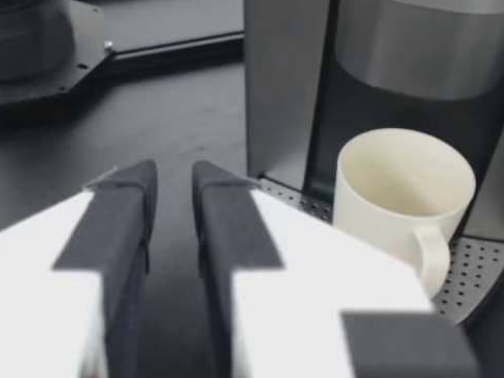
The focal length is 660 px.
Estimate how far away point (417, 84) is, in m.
0.32
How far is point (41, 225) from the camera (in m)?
0.09
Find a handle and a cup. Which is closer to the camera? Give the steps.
Handle: at (435, 253), depth: about 36.6 cm
Cup: at (405, 185), depth: about 44.7 cm
Compare the depths: 36.6 < 44.7
Answer: handle
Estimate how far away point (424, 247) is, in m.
0.37
